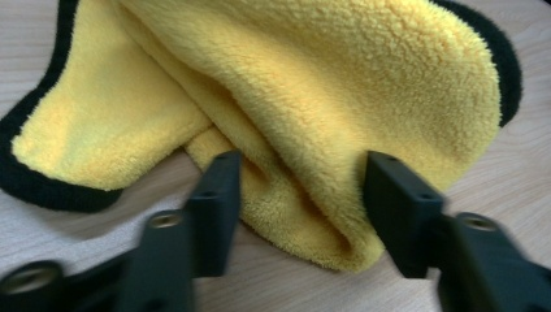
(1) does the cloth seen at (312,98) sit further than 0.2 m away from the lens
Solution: nope
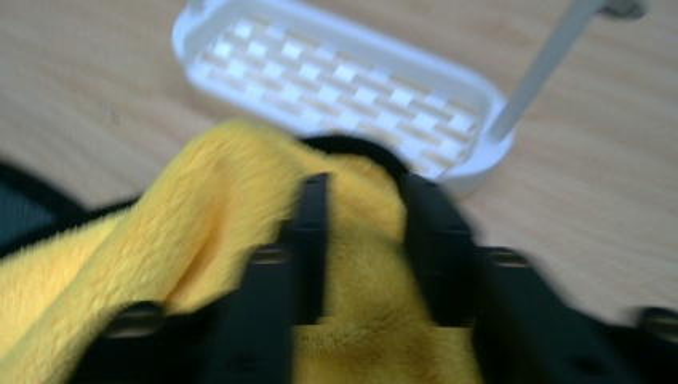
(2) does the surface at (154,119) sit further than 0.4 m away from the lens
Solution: nope
